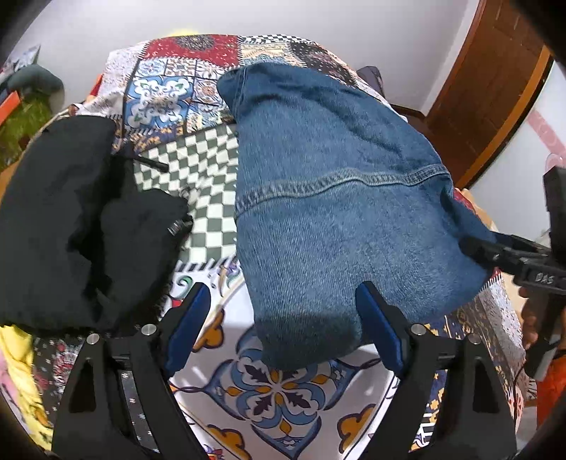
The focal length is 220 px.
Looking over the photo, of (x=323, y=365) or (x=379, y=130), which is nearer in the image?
(x=323, y=365)

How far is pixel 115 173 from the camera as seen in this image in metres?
0.198

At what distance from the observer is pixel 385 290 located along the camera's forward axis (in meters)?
0.117

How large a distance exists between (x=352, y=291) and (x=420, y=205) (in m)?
0.103

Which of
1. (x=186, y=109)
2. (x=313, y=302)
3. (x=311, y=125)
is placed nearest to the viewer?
(x=313, y=302)

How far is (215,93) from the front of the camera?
356 millimetres

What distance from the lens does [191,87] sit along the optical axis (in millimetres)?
323

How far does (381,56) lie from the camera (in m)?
1.087

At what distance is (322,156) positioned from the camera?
15.8 centimetres

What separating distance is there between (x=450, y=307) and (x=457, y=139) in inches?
77.47

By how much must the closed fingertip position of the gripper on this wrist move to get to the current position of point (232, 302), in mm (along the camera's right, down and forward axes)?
(-36, 18, 15)

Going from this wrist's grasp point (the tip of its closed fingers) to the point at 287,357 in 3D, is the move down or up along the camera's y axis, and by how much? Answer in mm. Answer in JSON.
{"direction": "down", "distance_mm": 38}

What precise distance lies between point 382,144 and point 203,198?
7.08 inches

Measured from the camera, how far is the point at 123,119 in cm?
27.0

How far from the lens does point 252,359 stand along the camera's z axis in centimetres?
12.2

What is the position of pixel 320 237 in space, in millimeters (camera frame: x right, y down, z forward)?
(22, 5, 130)

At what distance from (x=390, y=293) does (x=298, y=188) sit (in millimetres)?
91

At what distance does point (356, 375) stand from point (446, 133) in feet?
6.922

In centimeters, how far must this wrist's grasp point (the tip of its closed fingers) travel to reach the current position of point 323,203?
5.9

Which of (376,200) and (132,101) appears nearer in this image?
(376,200)

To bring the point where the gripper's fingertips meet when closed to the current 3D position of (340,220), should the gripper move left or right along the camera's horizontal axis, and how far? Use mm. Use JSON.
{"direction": "right", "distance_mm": 37}

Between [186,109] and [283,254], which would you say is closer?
[283,254]

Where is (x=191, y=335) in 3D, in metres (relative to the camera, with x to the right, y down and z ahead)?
(-0.039, 0.045, 0.078)

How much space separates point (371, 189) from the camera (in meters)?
0.154

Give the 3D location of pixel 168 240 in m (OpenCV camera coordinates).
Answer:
(-0.080, 0.008, 0.137)

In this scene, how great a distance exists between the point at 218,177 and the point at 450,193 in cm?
23.5

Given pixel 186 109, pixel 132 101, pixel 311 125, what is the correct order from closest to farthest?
pixel 311 125 < pixel 132 101 < pixel 186 109
